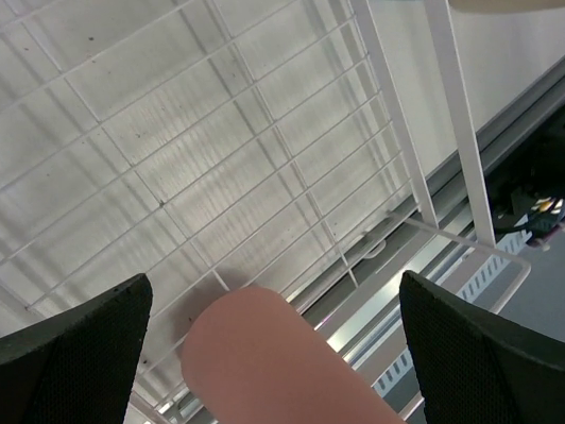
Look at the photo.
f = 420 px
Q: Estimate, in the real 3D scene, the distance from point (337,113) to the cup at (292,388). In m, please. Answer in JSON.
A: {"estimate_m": 0.196}
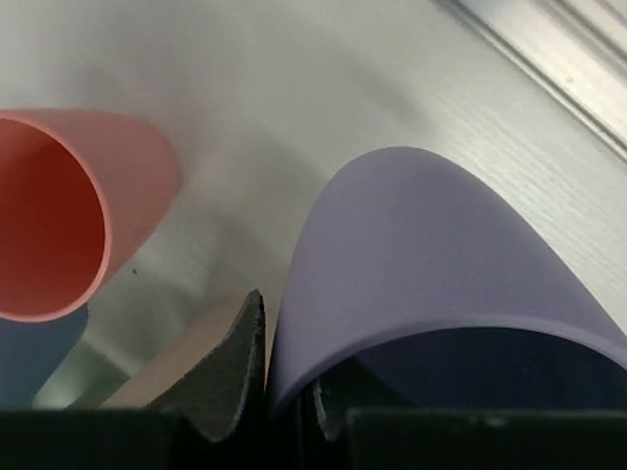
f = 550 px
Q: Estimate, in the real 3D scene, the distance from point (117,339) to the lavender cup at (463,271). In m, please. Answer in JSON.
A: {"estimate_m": 0.272}
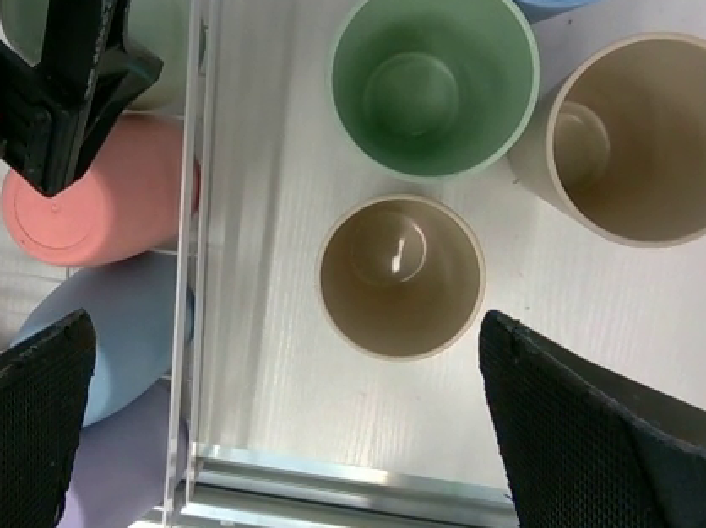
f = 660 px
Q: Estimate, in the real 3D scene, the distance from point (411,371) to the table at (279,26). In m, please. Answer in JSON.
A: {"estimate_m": 0.229}
